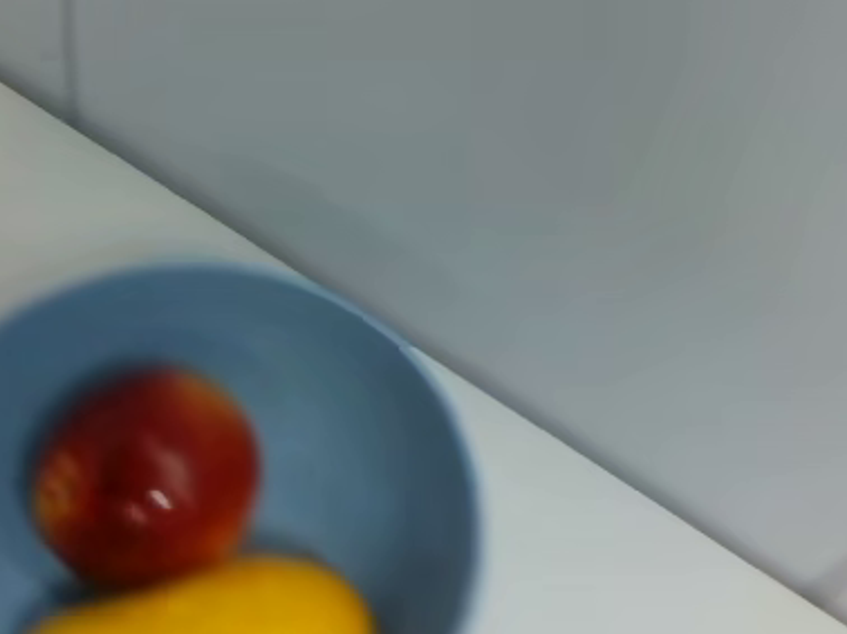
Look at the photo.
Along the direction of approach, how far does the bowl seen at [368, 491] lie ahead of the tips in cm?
31.2
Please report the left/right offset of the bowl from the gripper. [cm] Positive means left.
3.9
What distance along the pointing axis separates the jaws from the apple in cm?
27.3
